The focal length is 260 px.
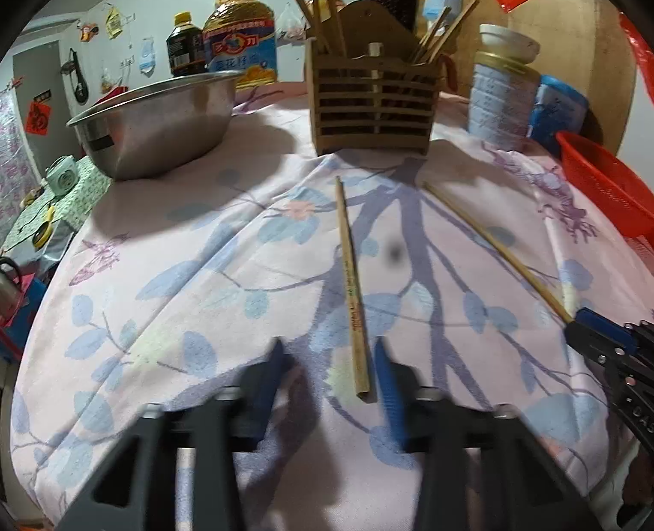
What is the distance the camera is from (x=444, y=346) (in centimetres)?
12.6

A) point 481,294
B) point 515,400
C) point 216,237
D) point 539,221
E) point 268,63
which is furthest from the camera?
point 268,63

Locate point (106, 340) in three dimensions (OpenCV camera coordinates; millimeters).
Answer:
(-146, 47, 124)

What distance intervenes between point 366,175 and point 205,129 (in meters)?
0.208

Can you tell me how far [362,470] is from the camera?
0.085m

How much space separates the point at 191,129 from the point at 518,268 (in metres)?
0.358

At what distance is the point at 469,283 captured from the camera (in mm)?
156

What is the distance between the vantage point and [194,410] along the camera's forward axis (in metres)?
0.066

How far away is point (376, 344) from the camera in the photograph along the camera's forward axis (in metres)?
0.125

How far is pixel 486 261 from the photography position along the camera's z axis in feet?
0.556

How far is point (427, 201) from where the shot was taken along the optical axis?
22.0cm

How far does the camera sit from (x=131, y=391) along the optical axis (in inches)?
4.07

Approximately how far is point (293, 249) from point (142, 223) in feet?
0.531

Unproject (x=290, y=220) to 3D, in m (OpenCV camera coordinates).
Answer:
(-0.028, -0.034, 0.198)

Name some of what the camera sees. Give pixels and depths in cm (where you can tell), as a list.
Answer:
- red basket (607, 189)
- slatted wooden holder (372, 107): 24.6 cm
- tall tin (500, 103): 30.4 cm
- steel bowl (157, 120): 20.8 cm

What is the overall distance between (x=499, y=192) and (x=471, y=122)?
0.233m

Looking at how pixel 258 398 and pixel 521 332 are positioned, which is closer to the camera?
pixel 258 398
